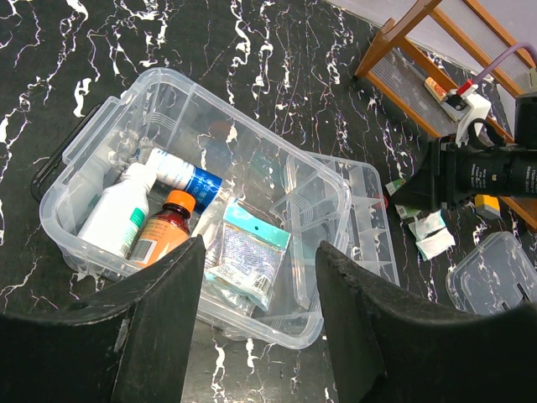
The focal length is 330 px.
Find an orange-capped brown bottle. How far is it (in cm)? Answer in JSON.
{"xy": [166, 231], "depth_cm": 30.4}
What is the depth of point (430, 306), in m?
0.08
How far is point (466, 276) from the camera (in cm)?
53.6
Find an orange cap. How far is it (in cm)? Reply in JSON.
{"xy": [179, 197], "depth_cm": 33.1}
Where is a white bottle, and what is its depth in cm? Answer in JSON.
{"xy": [112, 226], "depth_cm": 28.5}
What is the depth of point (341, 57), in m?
0.59
